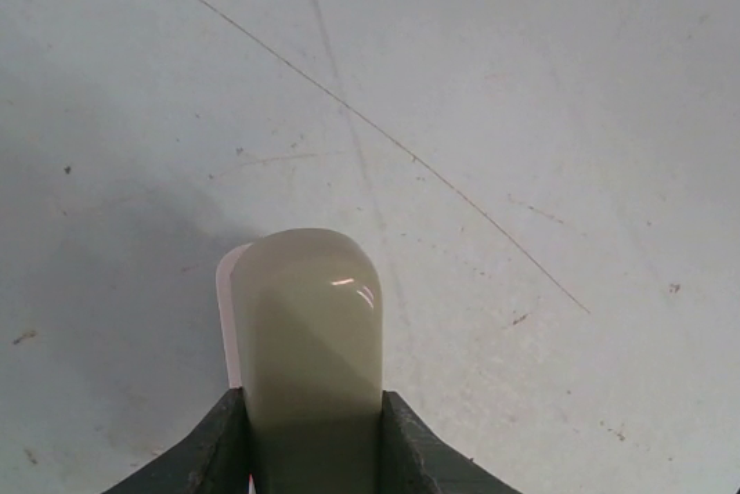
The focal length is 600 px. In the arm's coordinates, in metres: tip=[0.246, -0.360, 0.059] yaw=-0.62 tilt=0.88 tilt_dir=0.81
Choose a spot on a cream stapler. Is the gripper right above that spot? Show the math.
Cream stapler: pixel (306, 316)
Going straight down, the gripper lands at: (315, 402)
Error right in the image ≈ -0.007 m
Error up in the image ≈ 0.021 m
Image right, in the arm's axes = (cos(yaw), sin(yaw)) = (cos(-0.62), sin(-0.62)) = (0.814, -0.581)
Image up, in the arm's axes = (-sin(yaw), cos(yaw)) = (0.581, 0.814)
Move = error right · image right + error up · image up = -0.007 · (0.814, -0.581) + 0.021 · (0.581, 0.814) = (0.007, 0.021) m
New position = tip + move = (0.246, -0.360) + (0.007, 0.021) = (0.253, -0.339) m
Distance to move = √(0.007² + 0.021²) = 0.022 m
Lined up (within 0.02 m)? 0.022 ≥ 0.02, so no
